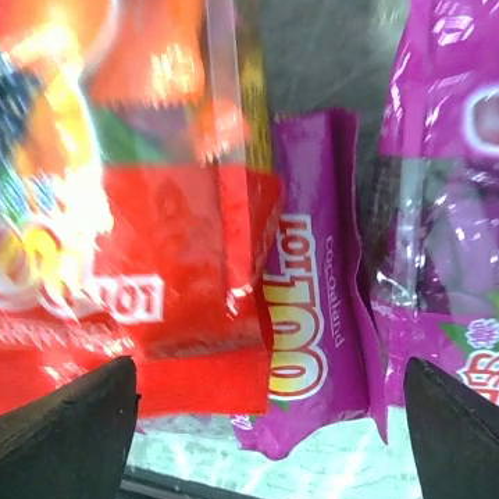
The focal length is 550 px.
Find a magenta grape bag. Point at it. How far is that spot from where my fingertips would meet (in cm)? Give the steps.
Where the fingertips would meet: at (268, 372), depth ≈ 14.9 cm
Magenta grape bag: at (325, 380), depth ≈ 20.7 cm
Ahead = object depth − fingertip depth = 20.7 − 14.9 = 5.8 cm
Right of the fingertips ≈ 1.9 cm
Down from the fingertips ≈ 1.0 cm
Total distance = √(ahead² + right² + down²) = √(5.8² + 1.9² + 1.0²) = 6.2 cm
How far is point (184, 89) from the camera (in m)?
0.144
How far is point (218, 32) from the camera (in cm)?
14.2
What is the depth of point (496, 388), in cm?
18.6
